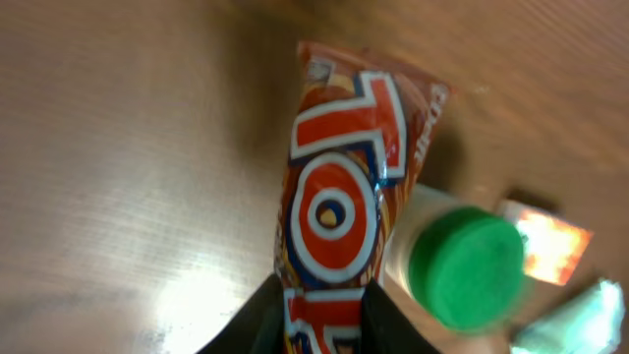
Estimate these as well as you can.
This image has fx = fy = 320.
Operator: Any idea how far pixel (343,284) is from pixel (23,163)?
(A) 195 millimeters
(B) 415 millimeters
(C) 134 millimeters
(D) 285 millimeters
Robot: A
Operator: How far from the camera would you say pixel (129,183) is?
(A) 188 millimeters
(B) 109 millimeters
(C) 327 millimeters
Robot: A
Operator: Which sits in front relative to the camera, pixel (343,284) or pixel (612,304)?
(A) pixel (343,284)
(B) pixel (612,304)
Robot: A
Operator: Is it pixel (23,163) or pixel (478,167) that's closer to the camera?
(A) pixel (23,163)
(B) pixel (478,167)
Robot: A
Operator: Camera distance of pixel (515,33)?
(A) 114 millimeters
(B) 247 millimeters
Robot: B
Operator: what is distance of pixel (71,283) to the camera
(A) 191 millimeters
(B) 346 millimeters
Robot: A
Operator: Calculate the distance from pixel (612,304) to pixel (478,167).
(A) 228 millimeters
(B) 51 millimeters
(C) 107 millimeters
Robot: A
